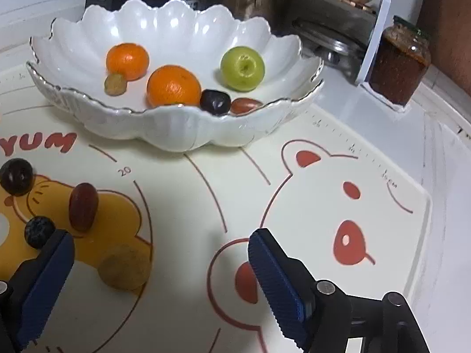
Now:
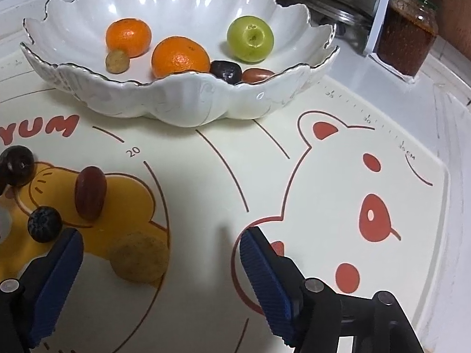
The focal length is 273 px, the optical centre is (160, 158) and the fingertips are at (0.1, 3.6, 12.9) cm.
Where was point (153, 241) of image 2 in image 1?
[137, 253]
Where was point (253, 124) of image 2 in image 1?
[238, 151]
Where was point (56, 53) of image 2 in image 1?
[59, 73]
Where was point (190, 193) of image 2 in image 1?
[174, 212]
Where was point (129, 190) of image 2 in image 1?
[118, 207]
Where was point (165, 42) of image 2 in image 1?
[160, 70]
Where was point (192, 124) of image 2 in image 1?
[180, 149]
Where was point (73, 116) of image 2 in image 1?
[71, 133]
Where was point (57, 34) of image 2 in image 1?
[62, 53]
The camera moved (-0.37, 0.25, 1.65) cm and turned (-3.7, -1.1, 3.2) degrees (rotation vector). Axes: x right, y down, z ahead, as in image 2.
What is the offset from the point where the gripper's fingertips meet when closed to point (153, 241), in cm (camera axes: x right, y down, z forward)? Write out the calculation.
Match in image 1: (137, 253)
Lens distortion: small
Corrected for the turn = (137, 253) rotated by (3.7, 1.1, -3.2) degrees = (147, 235)
Shift in x = 147 − 153 = -6 px, too small to triangulate
Depth ≈ 12.6 cm
Right of the camera ≈ -0.4 cm
Down from the camera ≈ 4.0 cm
From the fingertips = (right, down, depth) − fingertips = (-0.4, 4.0, 12.6) − (0.1, 3.6, 12.9) = (-0.5, 0.4, -0.3) cm
Between the fingers? yes
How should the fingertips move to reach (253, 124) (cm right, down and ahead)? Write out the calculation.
Match in image 1: (238, 151)
Lens distortion: too large to triangulate
Depth ≈ 21.1 cm
Right of the camera ≈ 7.5 cm
Down from the camera ≈ -2.7 cm
From the fingertips = (right, down, depth) − fingertips = (7.5, -2.7, 21.1) − (0.1, 3.6, 12.9) = (7.4, -6.3, 8.2) cm
Between the fingers? no
